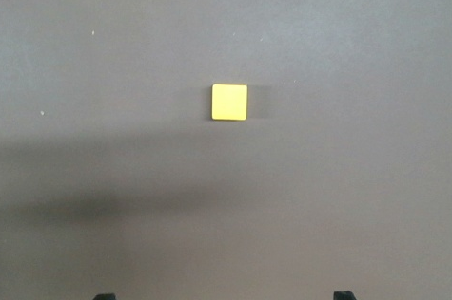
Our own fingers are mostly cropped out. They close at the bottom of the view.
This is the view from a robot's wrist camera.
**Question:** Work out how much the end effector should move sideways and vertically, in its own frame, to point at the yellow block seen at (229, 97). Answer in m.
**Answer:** left by 0.015 / up by 0.114

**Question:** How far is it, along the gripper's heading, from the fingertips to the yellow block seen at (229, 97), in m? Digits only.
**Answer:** 0.386

